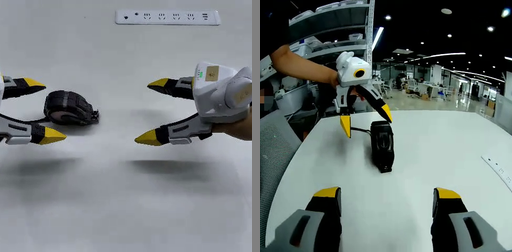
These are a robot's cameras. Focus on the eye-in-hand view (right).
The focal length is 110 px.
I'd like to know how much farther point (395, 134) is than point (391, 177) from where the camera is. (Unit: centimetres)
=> 16.3 cm more distance.
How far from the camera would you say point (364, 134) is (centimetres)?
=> Approximately 36.6 cm.
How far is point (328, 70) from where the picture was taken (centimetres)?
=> The camera is 27.2 cm from point (328, 70).
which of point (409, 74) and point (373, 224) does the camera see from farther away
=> Point (409, 74) is farther.
